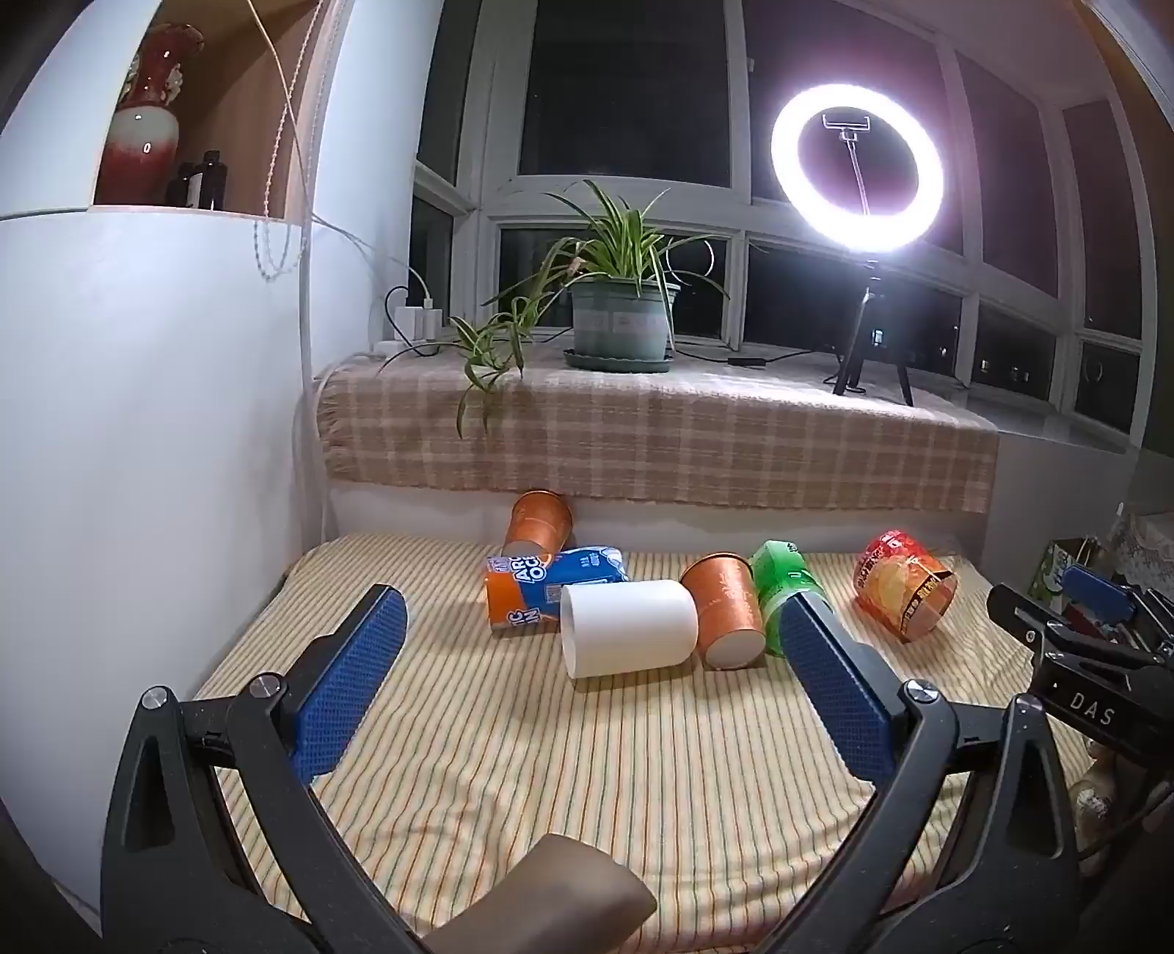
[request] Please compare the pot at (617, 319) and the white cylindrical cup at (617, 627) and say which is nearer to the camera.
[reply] white cylindrical cup
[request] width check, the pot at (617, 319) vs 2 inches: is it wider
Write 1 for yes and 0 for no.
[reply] 1
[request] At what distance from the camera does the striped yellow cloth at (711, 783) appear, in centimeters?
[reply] 22.7
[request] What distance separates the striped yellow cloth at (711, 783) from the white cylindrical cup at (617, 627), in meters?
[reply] 0.129
